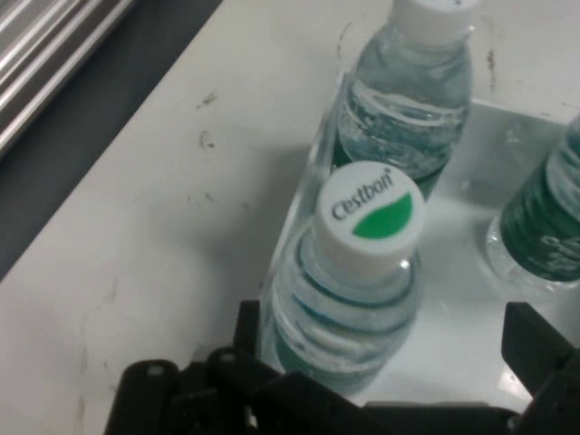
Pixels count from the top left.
1. Please determine whether point (450, 233) is closer to the camera than point (379, 220). Write 1 for yes and 0 for no.
0
2. Please determine whether point (393, 308) is closer to the camera than point (492, 266). Write 1 for yes and 0 for no.
1
3. Please determine whether point (99, 333) is closer to the camera than point (347, 315). Write 1 for yes and 0 for no.
0
4. Find the depth of point (183, 269).
344 mm from the camera.
